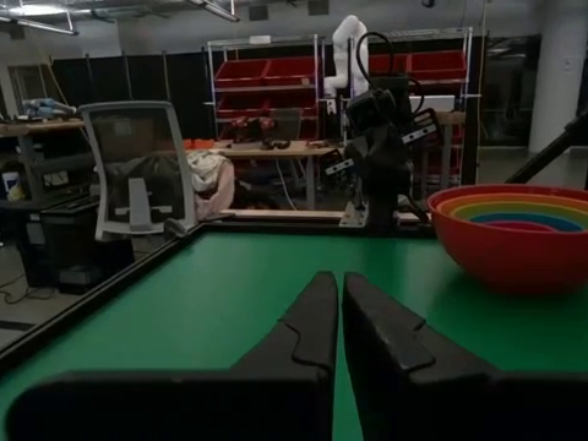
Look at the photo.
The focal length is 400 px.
> how far is the point at (20, 156) from the point at (283, 286) in real life
3912mm.
> What's the distance from my viewpoint to the point at (548, 156)?
674mm.
> Which one is closer to the lens, the point at (170, 158) or the point at (425, 352), in this image?
The point at (425, 352).
> At what distance from the camera does the point at (20, 156) appear?
3598mm.
> distance from the point at (548, 156) to the point at (170, 158)?
1765mm.
> Could you estimate how far the point at (491, 300) is from the camera?
504mm.
